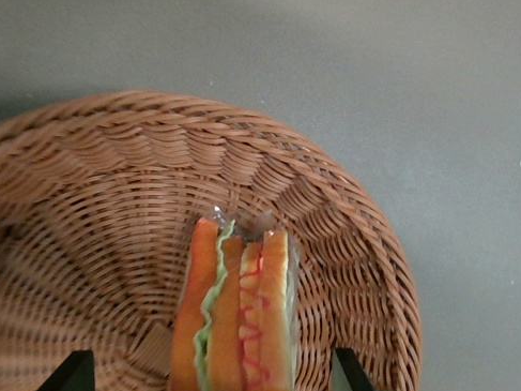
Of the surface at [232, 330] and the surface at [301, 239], the surface at [232, 330] is higher.
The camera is 253 mm above the table.
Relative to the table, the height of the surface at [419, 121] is 0 mm.
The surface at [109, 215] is 20 mm above the table.
